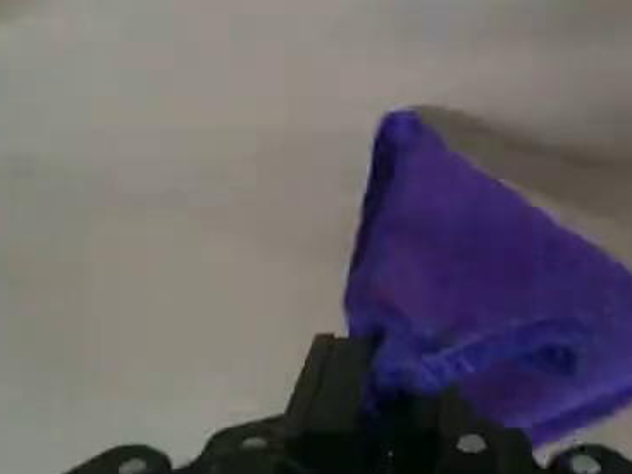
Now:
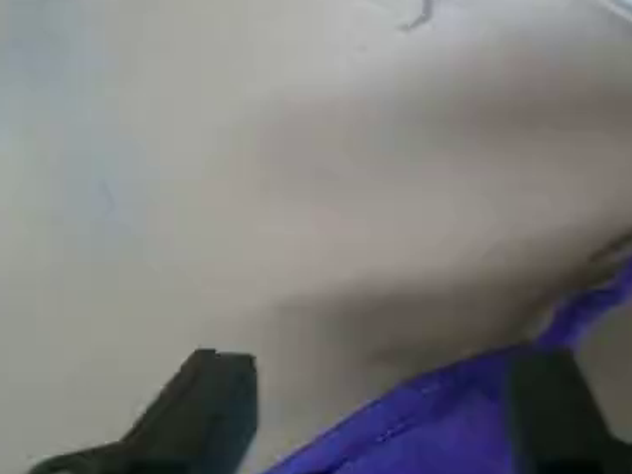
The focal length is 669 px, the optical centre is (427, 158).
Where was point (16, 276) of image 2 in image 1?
[382, 38]
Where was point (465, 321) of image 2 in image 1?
[631, 116]
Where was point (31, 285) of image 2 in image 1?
[389, 45]
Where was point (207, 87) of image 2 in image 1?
out of view
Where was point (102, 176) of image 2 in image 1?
out of view
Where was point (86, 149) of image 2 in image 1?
out of view
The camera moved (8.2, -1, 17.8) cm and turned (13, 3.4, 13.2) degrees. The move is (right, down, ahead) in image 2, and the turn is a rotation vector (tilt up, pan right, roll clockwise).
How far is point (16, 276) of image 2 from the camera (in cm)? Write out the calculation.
Match in image 1: (382, 38)
Lens distortion: small
With the camera's turn undone = (382, 38) rotated by (-13, -3.4, -13.2) degrees = (334, 207)
Shift in x = 334 - 16 = 318 px
Pixels from centre = 334 - 427 = -93 px
Depth = (focal length * move right - pixels from centre * move ahead) / shift = (669 * 8.2 - (-93) * 17.8) / 318 = (5485.8 - (-1655.4)) / 318 = 7141.2 / 318 = 22.5 cm
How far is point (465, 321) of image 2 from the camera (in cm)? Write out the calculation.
Match in image 1: (631, 116)
Lens distortion: small
With the camera's turn undone = (631, 116) rotated by (-13, -3.4, -13.2) degrees = (592, 226)
Shift in x = 592 - 465 = 127 px
Pixels from centre = 592 - 427 = 165 px
Depth = (focal length * move right - pixels from centre * move ahead) / shift = (669 * 8.2 - 165 * 17.8) / 127 = (5485.8 - 2937) / 127 = 2548.8 / 127 = 20.1 cm
